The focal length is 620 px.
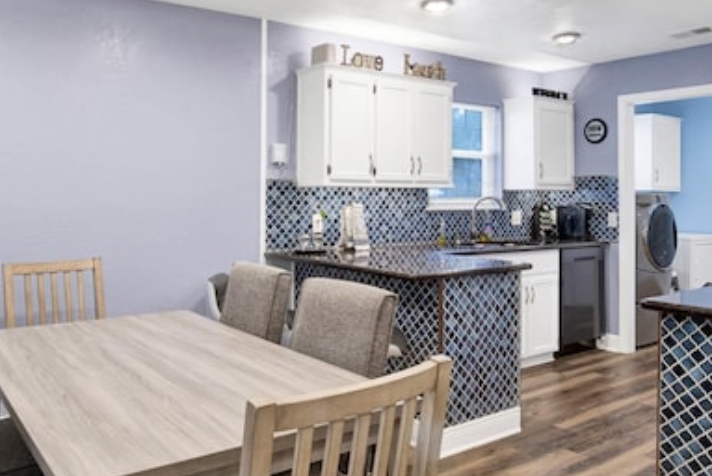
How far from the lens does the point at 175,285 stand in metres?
3.71

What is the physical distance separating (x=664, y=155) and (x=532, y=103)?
215 centimetres

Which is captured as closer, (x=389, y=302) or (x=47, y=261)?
(x=389, y=302)

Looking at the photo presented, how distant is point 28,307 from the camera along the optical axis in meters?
2.74

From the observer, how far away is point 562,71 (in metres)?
5.74

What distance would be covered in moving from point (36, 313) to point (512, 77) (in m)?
4.35

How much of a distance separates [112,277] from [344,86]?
1886 mm

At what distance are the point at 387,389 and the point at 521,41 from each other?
4068mm

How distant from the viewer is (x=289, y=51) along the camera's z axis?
4161mm

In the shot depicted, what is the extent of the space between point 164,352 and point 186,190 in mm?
1823

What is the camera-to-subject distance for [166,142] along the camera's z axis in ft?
11.9

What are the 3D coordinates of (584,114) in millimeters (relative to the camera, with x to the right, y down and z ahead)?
(2011, -1106, 5626)

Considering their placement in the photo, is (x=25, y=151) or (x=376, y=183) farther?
(x=376, y=183)

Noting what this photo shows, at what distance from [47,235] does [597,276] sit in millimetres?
4263

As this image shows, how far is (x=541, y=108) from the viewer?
540 centimetres

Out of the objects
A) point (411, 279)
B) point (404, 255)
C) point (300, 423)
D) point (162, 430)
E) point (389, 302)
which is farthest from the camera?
point (404, 255)

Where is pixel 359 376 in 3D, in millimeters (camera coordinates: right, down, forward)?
(6, 415, 1923)

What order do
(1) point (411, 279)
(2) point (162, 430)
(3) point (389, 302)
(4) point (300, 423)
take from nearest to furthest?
(4) point (300, 423) < (2) point (162, 430) < (3) point (389, 302) < (1) point (411, 279)

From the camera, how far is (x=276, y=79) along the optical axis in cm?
410

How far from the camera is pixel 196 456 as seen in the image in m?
1.28

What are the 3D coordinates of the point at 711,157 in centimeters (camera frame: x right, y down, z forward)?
(371, -87, 680)

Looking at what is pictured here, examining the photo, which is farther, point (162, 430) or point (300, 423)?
point (162, 430)

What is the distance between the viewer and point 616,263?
543 cm
